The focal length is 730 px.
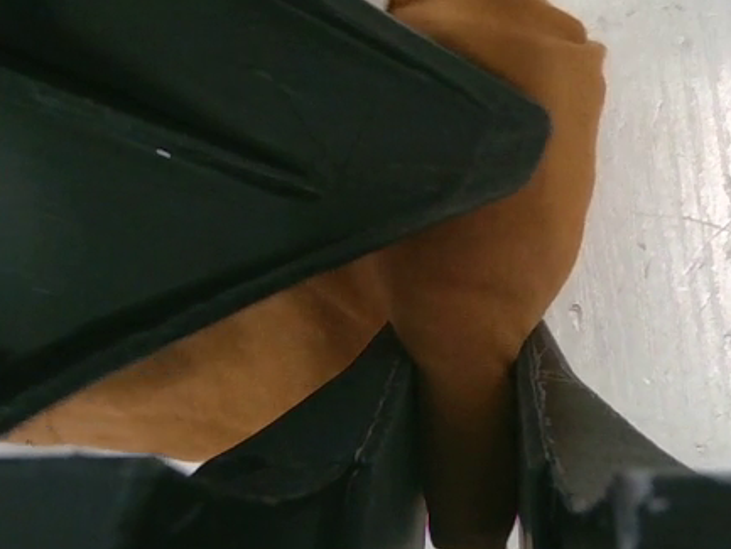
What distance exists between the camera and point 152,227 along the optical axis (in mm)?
91

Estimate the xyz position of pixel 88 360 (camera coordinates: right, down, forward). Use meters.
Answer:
(-0.031, 0.010, 0.091)

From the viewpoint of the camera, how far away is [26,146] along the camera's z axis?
8.5 cm

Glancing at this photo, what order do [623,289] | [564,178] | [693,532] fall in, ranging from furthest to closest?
[623,289] → [564,178] → [693,532]

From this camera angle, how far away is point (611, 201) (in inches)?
5.79

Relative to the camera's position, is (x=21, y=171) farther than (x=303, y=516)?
Yes

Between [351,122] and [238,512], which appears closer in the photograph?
[238,512]

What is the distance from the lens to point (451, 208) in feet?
0.331

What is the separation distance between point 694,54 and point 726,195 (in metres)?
0.030

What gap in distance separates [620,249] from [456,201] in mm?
63

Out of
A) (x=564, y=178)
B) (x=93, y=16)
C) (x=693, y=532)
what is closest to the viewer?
(x=693, y=532)

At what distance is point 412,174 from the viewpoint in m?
0.098

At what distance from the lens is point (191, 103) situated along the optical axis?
0.290 feet

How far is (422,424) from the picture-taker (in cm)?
10.4

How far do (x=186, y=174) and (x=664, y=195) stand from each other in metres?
0.099

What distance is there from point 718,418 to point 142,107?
0.129m

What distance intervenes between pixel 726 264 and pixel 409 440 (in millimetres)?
91

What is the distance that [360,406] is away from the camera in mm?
96

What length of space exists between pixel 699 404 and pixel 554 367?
64 millimetres

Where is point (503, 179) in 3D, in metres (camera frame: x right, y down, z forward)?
(0.020, -0.014, 0.102)

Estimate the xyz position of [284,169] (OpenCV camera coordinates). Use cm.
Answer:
(-1.0, -1.3, 9.3)

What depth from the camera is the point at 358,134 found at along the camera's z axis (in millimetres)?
94

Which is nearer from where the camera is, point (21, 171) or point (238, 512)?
point (238, 512)
